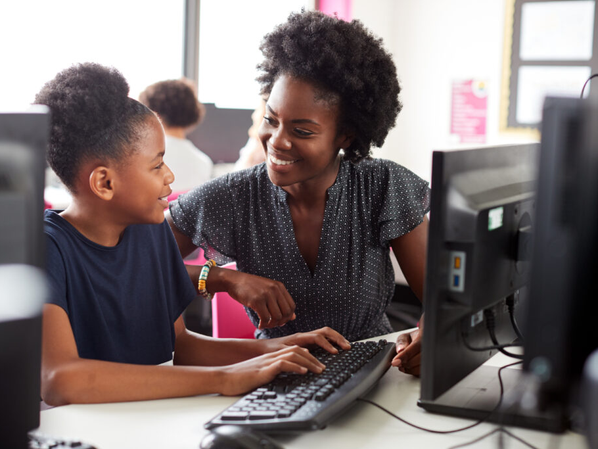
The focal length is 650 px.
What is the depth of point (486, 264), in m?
0.890
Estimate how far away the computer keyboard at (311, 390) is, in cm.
88.4
